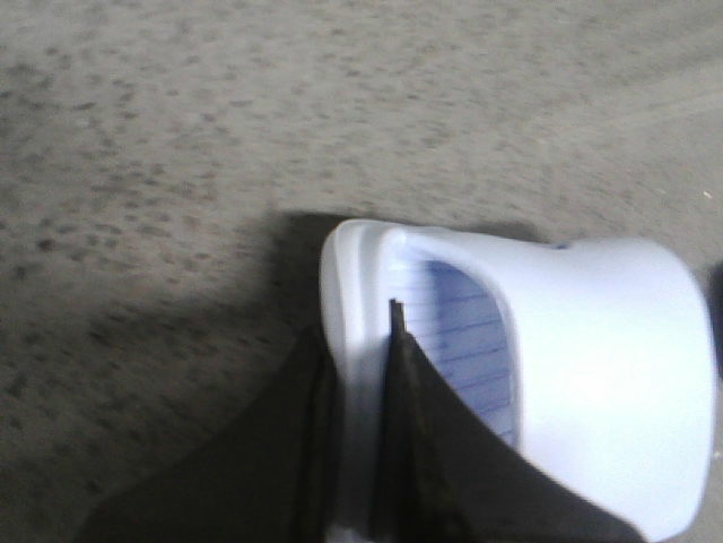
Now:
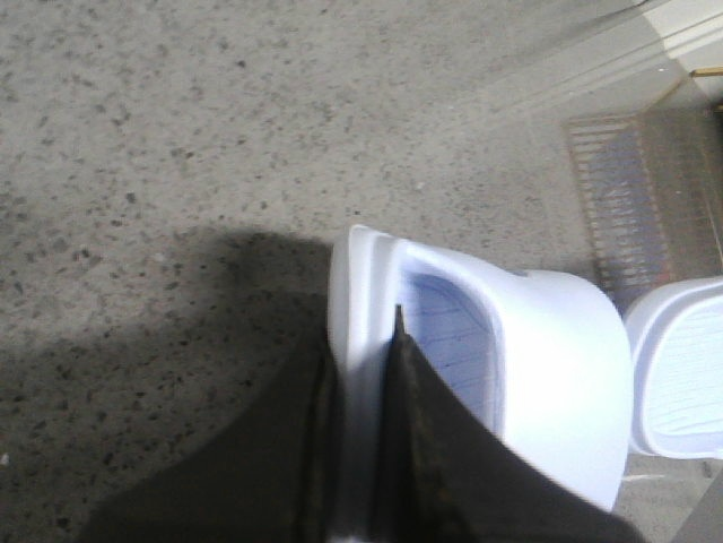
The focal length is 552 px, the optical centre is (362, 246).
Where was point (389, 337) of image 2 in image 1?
moved
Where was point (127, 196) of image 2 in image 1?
hidden
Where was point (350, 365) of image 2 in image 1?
moved
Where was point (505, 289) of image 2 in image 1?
moved
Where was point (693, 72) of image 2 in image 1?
out of view
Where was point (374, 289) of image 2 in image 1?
moved
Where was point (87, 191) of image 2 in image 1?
hidden
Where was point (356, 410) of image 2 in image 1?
moved
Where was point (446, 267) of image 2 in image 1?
moved
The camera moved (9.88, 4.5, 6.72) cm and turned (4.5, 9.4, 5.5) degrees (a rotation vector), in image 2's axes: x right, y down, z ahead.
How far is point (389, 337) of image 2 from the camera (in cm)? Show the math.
In image 1: it moved, so can't triangulate
Estimated depth ≈ 12.1 cm
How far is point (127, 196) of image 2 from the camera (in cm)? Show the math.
In image 1: hidden, so can't triangulate
Estimated depth ≈ 15.7 cm
